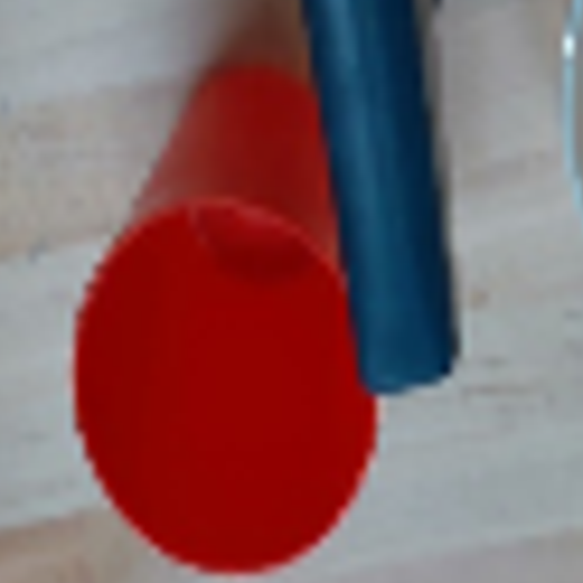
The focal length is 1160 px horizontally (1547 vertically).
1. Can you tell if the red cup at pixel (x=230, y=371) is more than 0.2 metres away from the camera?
Yes
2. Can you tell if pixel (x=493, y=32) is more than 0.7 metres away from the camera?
No
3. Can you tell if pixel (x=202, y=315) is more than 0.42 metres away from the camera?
No
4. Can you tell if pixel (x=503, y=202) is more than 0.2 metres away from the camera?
Yes
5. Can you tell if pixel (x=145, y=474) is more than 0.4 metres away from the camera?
No
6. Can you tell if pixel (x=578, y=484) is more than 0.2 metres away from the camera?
Yes
